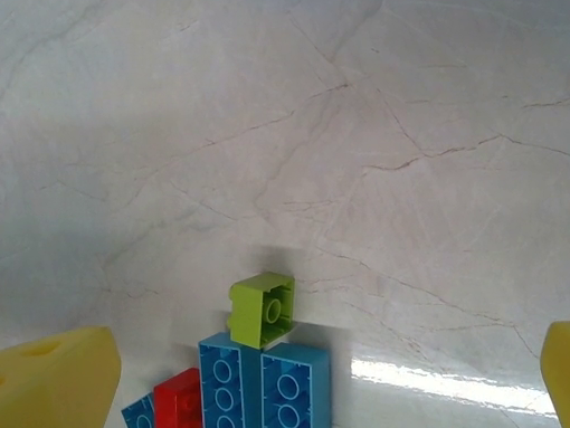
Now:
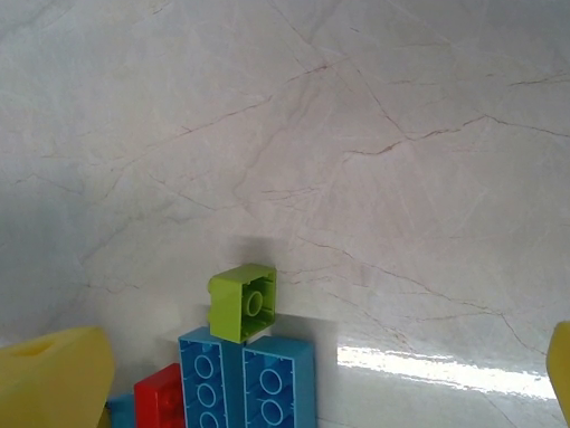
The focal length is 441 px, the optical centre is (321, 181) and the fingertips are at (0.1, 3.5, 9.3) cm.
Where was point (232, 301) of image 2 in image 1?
[253, 308]
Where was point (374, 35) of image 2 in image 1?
[394, 56]
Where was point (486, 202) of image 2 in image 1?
[500, 218]
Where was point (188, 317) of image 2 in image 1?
[206, 324]
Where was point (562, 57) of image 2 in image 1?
out of view
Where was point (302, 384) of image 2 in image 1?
[318, 391]
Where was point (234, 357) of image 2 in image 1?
[252, 362]
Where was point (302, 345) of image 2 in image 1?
[318, 353]
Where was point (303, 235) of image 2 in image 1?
[321, 245]
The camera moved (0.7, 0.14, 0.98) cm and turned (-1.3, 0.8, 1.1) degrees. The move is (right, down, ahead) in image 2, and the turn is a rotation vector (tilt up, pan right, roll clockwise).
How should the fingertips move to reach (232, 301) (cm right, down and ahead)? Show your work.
Match in image 1: (253, 308)
Lens distortion: small
Without the rotation = (253, 308) rotated by (1.3, -0.8, -1.1) degrees = (249, 299)
Disparity in x = 249 − 232 = 17 px
Pixels from centre = 249 − 321 = -72 px
Depth = (focal length × move right − pixels from centre × move ahead) / disparity = (441 × 0.7 − (-72) × 0.98) / 17 = (308.7 − (-70.56)) / 17 = 379.26 / 17 = 22.3 cm
Right of the camera = (x − centre x) × depth / focal length = (232 − 321) × 22.3 / 441 = -4.5 cm
Down from the camera = (y − centre y) × depth / focal length = (301 − 181) × 22.3 / 441 = 6.1 cm
From the fingertips = (right, down, depth) − fingertips = (-4.5, 6.1, 22.3) − (0.1, 3.5, 9.3) = (-4.6, 2.6, 13.0) cm
Between the fingers? no
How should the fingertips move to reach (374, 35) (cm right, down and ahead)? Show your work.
Match in image 1: (394, 56)
Lens distortion: small
Without the rotation = (394, 56) rotated by (1.3, -0.8, -1.1) degrees = (386, 44)
Disparity in x = 386 − 374 = 12 px
Pixels from centre = 386 − 321 = 65 px
Depth = (focal length × move right − pixels from centre × move ahead) / disparity = (441 × 0.7 − 65 × 0.98) / 12 = (308.7 − 63.7) / 12 = 245 / 12 = 20.4 cm
Right of the camera = (x − centre x) × depth / focal length = (374 − 321) × 20.4 / 441 = 2.5 cm
Down from the camera = (y − centre y) × depth / focal length = (35 − 181) × 20.4 / 441 = -6.8 cm
From the fingertips = (right, down, depth) − fingertips = (2.5, -6.8, 20.4) − (0.1, 3.5, 9.3) = (2.4, -10.3, 11.1) cm
Between the fingers? no
